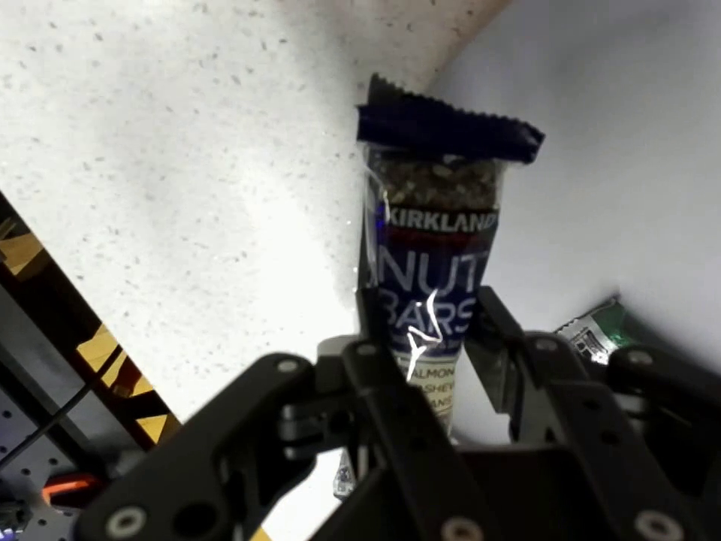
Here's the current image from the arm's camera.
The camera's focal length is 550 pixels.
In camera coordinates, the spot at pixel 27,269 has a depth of 349 mm.
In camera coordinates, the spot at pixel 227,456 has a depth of 93 mm.
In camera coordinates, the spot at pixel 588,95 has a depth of 216 mm.
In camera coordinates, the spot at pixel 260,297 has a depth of 253 mm.
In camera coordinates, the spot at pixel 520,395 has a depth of 130 mm.
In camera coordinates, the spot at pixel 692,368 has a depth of 124 mm.
